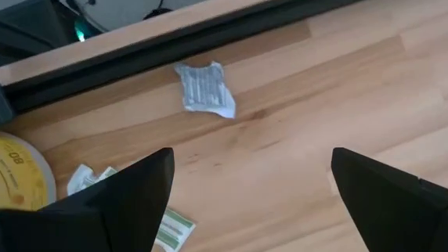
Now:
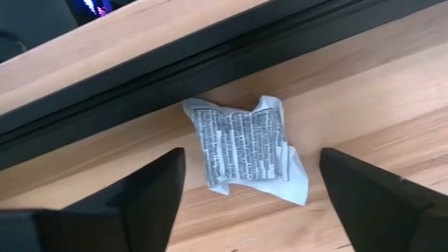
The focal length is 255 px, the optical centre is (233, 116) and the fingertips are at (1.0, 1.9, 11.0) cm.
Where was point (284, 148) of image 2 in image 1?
[223, 87]
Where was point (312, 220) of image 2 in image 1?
[239, 133]
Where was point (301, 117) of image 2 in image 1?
[232, 74]
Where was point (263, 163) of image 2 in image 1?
[212, 96]
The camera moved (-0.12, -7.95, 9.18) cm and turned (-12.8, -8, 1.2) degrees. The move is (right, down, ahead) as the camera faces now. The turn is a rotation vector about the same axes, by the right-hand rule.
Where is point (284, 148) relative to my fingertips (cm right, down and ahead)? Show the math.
Match in image 1: (223, 87)
Lens distortion: small
With the camera's turn undone = (223, 87) rotated by (12.8, 8, -1.2) degrees = (258, 26)
Shift in y = 26 − 148 = -122 px
Pixels from centre = 26 − 116 = -90 px
Depth = (focal length × move down − pixels from centre × move ahead) ÷ shift = (255 × (-7.95) − (-90) × 9.18) ÷ (-122) = (-2027.25 − (-826.2)) ÷ (-122) = -1201.05 ÷ (-122) = 9.8 cm
Right of the camera = (x − centre x) × depth ÷ focal length = (284 − 233) × 9.8 ÷ 255 = 2.0 cm
Down from the camera = (y − centre y) × depth ÷ focal length = (148 − 116) × 9.8 ÷ 255 = 1.2 cm
From the fingertips = (right, down, depth) − fingertips = (2.0, 1.2, 9.8) − (1.0, 1.9, 11.0) = (1.0, -0.7, -1.2) cm
Would the fingertips close on that exact spot? maybe
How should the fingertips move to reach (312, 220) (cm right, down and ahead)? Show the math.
Match in image 1: (239, 133)
Lens distortion: small
With the camera's turn undone = (239, 133) rotated by (12.8, 8, -1.2) degrees = (275, 75)
Shift in y = 75 − 220 = -145 px
Pixels from centre = 75 − 116 = -41 px
Depth = (focal length × move down − pixels from centre × move ahead) ÷ shift = (255 × (-7.95) − (-41) × 9.18) ÷ (-145) = (-2027.25 − (-376.38)) ÷ (-145) = -1650.87 ÷ (-145) = 11.4 cm
Right of the camera = (x − centre x) × depth ÷ focal length = (312 − 233) × 11.4 ÷ 255 = 3.5 cm
Down from the camera = (y − centre y) × depth ÷ focal length = (220 − 116) × 11.4 ÷ 255 = 4.6 cm
From the fingertips = (right, down, depth) − fingertips = (3.5, 4.6, 11.4) − (1.0, 1.9, 11.0) = (2.5, 2.7, 0.4) cm
Would the fingertips close on that exact spot? no
